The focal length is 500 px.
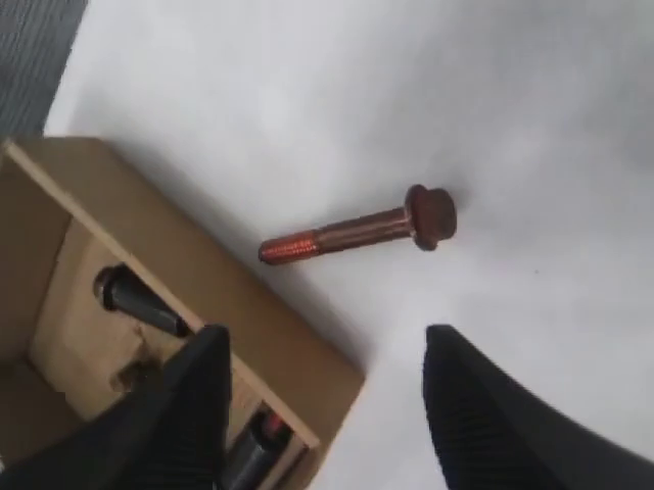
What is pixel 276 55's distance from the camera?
0.19m

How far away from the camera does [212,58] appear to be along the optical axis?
200 millimetres

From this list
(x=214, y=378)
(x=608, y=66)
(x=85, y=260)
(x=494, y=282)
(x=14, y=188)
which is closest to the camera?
(x=214, y=378)

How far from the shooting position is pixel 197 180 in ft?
0.70

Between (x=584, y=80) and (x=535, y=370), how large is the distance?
3.63 inches

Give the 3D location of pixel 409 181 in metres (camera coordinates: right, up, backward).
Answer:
(0.028, 0.014, -0.174)

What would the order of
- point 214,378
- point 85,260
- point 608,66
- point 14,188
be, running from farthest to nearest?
point 85,260 > point 14,188 > point 608,66 > point 214,378

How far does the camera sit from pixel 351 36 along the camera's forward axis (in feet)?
0.57

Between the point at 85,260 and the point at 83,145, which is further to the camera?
the point at 85,260

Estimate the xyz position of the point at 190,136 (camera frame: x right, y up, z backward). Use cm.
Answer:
(-5.7, 3.6, -21.2)

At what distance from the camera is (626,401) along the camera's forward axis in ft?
0.51

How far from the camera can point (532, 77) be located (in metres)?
0.15

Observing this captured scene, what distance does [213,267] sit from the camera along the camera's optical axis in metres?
0.20

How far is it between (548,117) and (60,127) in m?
0.22

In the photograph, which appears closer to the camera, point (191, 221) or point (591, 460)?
point (591, 460)

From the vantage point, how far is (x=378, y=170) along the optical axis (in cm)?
17.8

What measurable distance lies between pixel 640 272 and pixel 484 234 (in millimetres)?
45

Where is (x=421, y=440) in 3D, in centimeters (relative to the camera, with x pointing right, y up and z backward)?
(3.6, -8.2, -19.1)

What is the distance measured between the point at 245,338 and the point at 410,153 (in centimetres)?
8.6

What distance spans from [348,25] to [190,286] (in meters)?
0.11

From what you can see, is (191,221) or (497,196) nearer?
(497,196)

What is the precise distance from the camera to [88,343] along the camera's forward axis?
266 millimetres

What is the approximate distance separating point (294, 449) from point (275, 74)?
146mm
